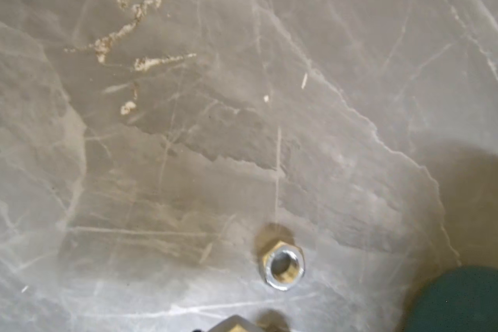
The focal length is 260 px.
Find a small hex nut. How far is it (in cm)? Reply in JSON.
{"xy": [281, 262], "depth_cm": 13.9}
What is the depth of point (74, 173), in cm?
12.2
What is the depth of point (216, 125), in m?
0.132
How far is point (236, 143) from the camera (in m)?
0.134
